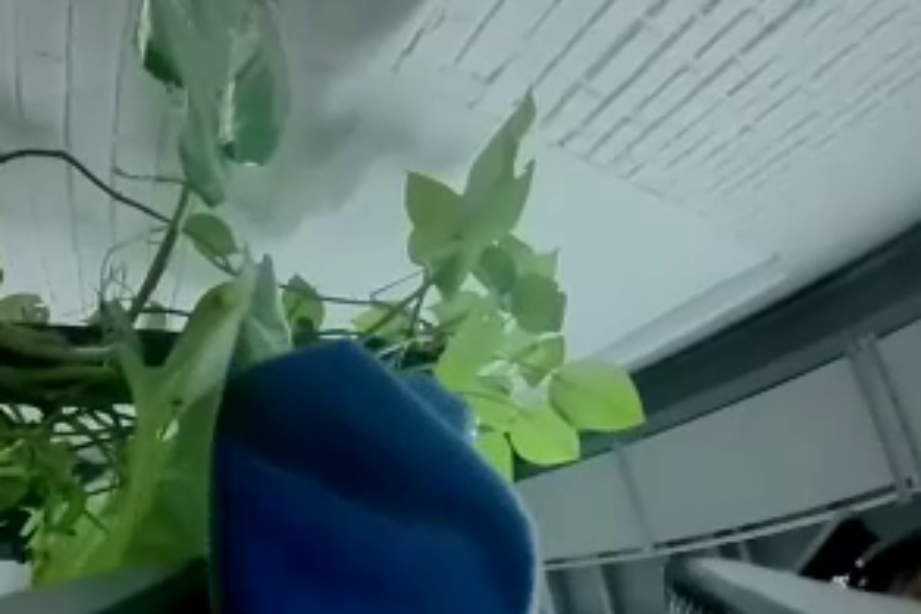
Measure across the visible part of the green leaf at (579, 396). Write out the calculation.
Actual span ≈ 14.1 cm
Endpoints: (549, 396), (637, 396)
Span in the image = 637 - 549 = 88 px
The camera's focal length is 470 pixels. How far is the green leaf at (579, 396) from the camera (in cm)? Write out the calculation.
Depth = focal length × actual span / span in the image = 470 × 14.1 / 88 = 75.3 cm
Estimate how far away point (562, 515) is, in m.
2.774
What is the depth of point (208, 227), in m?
0.699
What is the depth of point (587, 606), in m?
2.981
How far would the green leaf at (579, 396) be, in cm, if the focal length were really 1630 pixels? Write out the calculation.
Depth = focal length × actual span / span in the image = 1630 × 14.1 / 88 = 261.2 cm
